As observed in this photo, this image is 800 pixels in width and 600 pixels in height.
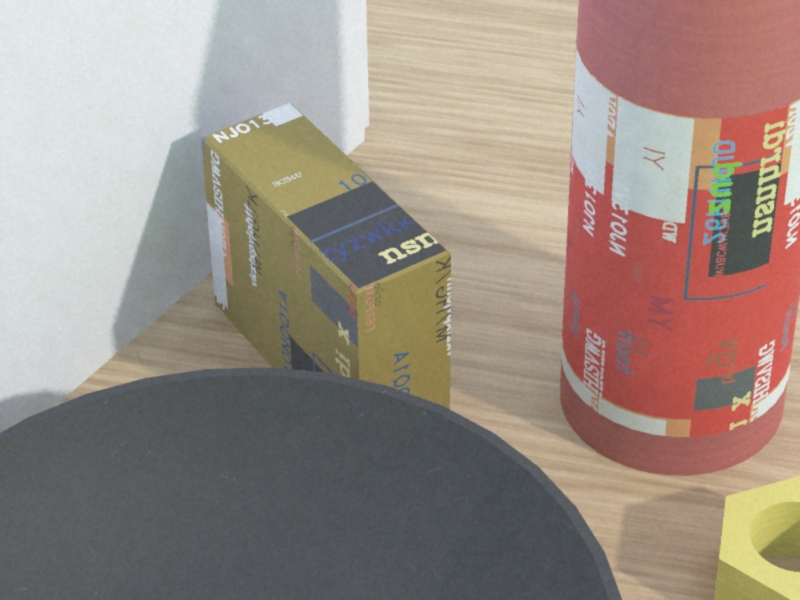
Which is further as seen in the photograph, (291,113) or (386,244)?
(291,113)

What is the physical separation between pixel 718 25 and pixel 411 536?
154 millimetres

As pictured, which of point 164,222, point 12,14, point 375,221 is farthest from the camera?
point 164,222

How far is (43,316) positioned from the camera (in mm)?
629

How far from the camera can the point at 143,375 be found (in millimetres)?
660

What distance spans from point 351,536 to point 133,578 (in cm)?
5.7

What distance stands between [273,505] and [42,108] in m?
0.120

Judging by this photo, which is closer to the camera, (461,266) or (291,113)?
(291,113)

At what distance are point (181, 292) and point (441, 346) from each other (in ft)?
0.331

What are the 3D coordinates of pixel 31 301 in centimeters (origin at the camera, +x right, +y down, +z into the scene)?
(-10.0, 0.0, 62.1)

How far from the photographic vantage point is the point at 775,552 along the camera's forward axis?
1.979 ft

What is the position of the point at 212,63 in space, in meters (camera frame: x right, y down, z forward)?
(-0.054, -0.068, 0.652)

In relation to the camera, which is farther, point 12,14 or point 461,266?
point 461,266

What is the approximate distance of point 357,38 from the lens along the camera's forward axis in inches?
28.15

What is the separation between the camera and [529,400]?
0.650 metres

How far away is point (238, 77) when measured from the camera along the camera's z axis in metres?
0.666

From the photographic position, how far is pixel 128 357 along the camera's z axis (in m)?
0.666

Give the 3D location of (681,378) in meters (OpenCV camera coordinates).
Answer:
(0.074, 0.021, 0.603)

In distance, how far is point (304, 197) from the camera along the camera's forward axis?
618mm

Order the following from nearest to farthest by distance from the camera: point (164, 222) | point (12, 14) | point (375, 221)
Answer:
point (12, 14) → point (375, 221) → point (164, 222)

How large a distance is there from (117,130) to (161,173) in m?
0.030

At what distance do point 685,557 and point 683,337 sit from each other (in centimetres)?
6.0

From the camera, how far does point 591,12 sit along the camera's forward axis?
0.551 m
